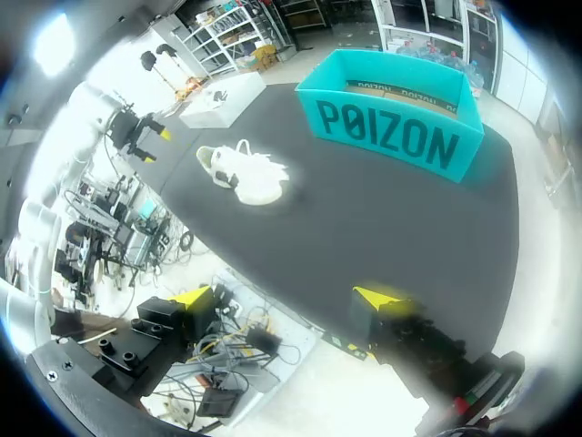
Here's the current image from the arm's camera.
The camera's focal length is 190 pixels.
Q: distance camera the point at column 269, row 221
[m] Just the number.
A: 0.441
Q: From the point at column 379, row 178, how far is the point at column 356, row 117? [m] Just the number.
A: 0.140
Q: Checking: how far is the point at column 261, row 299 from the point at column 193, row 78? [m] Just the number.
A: 5.483
